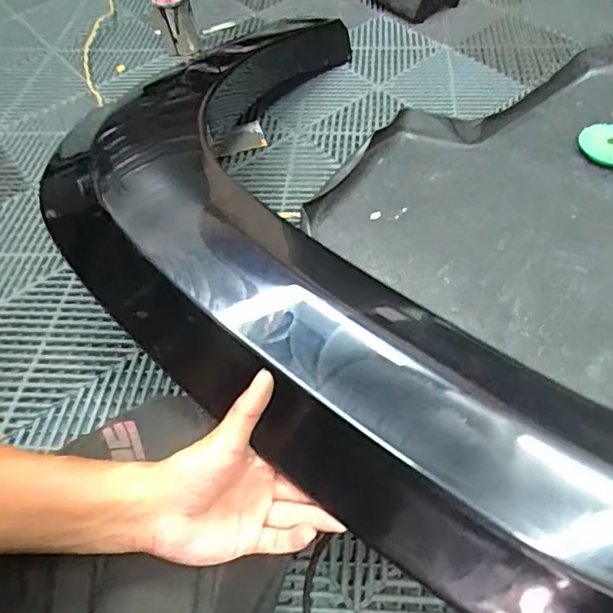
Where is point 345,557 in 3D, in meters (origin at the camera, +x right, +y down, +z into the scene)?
(0.041, 0.250, 0.545)

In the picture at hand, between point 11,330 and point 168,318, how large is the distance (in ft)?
0.662

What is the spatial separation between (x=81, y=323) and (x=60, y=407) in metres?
0.121

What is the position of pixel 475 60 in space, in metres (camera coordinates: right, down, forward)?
(0.337, -0.493, 0.989)

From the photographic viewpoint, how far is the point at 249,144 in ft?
2.992

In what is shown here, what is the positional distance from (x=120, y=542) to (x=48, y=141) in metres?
0.820

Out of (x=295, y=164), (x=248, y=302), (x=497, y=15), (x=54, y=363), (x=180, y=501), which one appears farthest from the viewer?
(x=497, y=15)

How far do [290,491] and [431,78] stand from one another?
83.4cm

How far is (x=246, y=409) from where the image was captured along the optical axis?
15.12 inches

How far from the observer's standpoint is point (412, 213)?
30.36 inches

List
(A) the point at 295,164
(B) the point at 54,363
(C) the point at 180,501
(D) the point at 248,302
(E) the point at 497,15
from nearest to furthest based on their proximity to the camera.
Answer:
(C) the point at 180,501
(D) the point at 248,302
(B) the point at 54,363
(A) the point at 295,164
(E) the point at 497,15

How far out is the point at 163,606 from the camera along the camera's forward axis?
400mm

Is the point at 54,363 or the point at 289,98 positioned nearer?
the point at 54,363

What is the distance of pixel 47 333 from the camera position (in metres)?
0.746

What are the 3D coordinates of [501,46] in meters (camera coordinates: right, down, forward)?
(0.400, -0.533, 1.007)

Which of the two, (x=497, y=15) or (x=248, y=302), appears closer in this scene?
(x=248, y=302)

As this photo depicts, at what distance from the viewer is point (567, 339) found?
0.628 m

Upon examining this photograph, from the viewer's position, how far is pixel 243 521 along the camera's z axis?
0.412m

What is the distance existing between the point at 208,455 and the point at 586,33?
1.095 m

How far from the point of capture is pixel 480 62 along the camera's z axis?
38.61 inches

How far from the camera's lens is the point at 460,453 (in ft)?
1.442

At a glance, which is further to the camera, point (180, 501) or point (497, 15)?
point (497, 15)

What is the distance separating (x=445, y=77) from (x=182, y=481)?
88.6 cm
